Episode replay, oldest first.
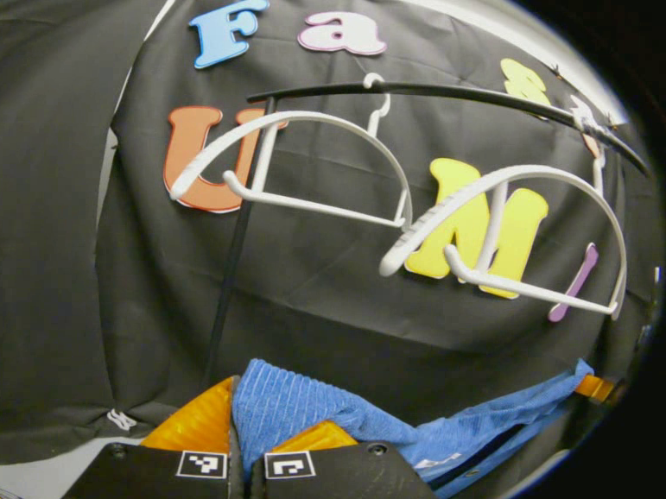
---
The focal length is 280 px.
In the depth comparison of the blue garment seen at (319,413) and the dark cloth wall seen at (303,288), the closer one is the blue garment.
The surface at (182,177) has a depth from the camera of 12 cm.
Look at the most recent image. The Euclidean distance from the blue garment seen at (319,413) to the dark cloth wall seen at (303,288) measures 48 cm.
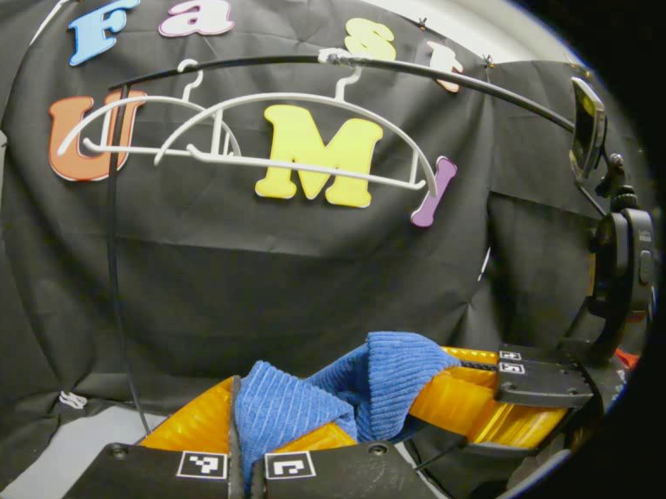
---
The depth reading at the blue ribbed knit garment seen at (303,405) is 10 cm.
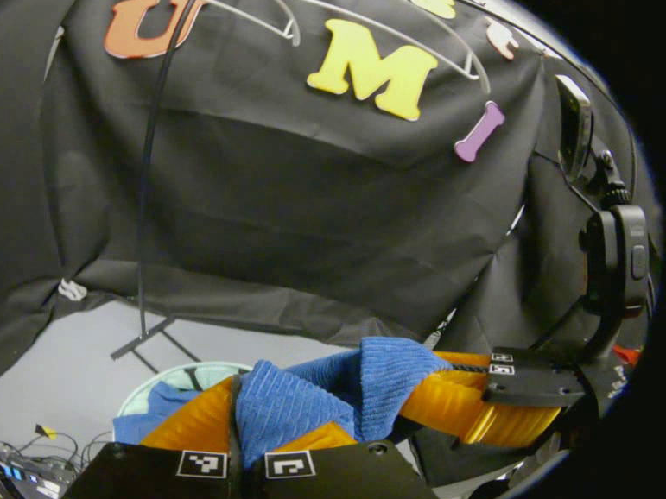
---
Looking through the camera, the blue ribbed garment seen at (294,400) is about 10 cm away.
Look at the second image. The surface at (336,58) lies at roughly 25 cm from the camera.
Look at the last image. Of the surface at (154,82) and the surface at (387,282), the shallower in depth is the surface at (154,82).
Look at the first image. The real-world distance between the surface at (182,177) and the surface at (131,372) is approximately 86 cm.
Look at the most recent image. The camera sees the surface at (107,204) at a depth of 65 cm.
